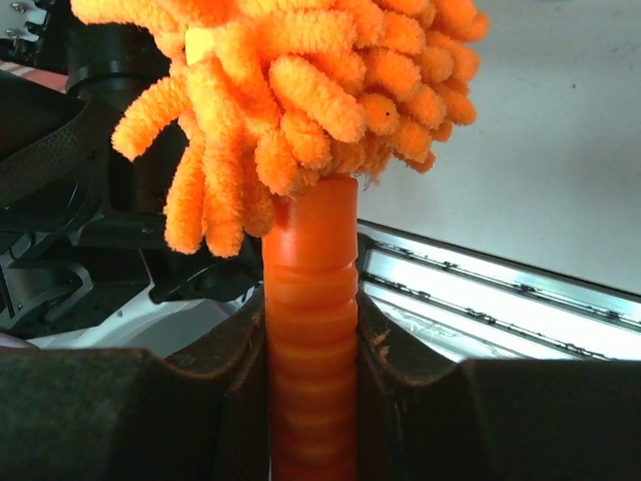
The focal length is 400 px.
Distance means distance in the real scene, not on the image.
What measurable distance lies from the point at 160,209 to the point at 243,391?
5.27 inches

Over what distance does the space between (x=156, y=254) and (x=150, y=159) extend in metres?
0.117

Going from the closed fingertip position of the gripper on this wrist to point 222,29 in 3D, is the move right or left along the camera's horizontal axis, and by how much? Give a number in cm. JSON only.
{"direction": "left", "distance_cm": 1.7}

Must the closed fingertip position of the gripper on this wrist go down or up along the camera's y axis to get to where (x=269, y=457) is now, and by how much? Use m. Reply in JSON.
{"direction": "down", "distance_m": 0.039}

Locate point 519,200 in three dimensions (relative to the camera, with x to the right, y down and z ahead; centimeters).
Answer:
(14.5, -3.2, 28.6)

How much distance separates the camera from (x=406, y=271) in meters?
0.339

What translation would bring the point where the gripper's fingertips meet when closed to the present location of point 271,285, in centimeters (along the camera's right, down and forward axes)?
(-1.0, -0.7, -5.0)

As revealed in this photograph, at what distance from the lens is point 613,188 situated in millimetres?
255

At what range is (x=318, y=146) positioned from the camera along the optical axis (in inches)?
2.94

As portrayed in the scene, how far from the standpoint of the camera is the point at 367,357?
87 millimetres

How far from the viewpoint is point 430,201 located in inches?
12.71

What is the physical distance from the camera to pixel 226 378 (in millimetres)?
61

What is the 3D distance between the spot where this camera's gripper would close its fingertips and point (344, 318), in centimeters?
5.1

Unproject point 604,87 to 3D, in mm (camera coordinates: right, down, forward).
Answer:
(185, -102, 255)

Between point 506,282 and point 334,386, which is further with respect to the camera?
point 506,282

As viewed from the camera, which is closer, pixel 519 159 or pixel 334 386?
pixel 334 386

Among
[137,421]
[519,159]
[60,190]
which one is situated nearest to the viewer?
[137,421]

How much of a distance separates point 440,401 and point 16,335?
24.4 centimetres

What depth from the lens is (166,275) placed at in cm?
28.0

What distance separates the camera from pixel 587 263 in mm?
266

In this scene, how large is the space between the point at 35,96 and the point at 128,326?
21.8cm

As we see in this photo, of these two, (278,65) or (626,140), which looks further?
(626,140)

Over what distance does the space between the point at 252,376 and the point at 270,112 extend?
0.167 ft

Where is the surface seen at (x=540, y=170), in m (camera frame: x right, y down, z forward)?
(0.156, -0.052, 0.278)

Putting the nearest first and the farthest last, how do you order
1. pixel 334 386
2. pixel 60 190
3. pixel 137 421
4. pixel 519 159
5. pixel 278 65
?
1. pixel 137 421
2. pixel 278 65
3. pixel 334 386
4. pixel 60 190
5. pixel 519 159

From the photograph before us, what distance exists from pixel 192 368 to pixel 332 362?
1.47 inches

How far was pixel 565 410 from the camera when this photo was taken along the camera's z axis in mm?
32
